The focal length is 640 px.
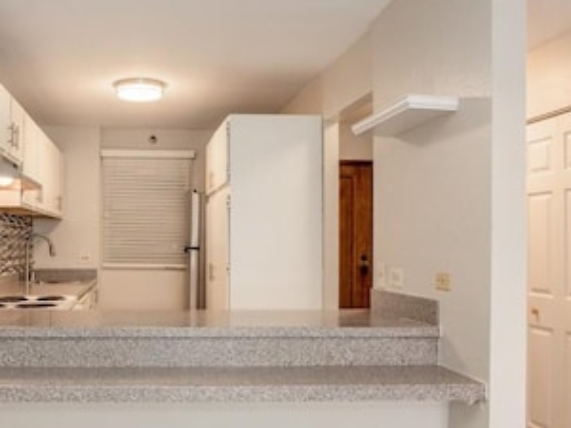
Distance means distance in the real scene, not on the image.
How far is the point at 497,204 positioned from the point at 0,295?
3045mm

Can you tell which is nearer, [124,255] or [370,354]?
[370,354]

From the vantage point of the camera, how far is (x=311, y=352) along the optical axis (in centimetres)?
248

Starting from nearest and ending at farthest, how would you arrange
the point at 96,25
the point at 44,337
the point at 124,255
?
the point at 44,337
the point at 96,25
the point at 124,255

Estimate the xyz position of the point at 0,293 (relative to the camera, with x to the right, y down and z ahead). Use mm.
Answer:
(-1903, 531, 4042)

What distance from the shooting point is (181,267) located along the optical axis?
6.08 metres

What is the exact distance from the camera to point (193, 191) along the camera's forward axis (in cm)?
596

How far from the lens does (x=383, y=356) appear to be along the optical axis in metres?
2.58

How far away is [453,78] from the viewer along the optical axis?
2626mm

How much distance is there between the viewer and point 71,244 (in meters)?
5.73

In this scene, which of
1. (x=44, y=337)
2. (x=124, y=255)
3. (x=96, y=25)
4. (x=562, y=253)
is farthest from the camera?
(x=124, y=255)

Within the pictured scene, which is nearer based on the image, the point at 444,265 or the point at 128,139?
the point at 444,265

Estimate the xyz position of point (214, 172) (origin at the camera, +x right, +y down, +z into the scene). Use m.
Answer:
(-0.55, -0.31, 4.81)

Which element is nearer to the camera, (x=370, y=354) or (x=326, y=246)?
(x=370, y=354)

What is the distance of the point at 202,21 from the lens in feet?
10.8

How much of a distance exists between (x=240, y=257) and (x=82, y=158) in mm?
2449

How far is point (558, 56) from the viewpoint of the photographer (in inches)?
155

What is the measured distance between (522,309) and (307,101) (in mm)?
2691

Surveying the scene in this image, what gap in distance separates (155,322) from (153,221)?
360 cm

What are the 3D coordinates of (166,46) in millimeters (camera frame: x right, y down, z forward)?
(-678, -939, 3627)

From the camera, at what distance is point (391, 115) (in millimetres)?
2608

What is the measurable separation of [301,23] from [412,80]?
75 cm

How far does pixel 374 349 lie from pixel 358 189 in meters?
3.58
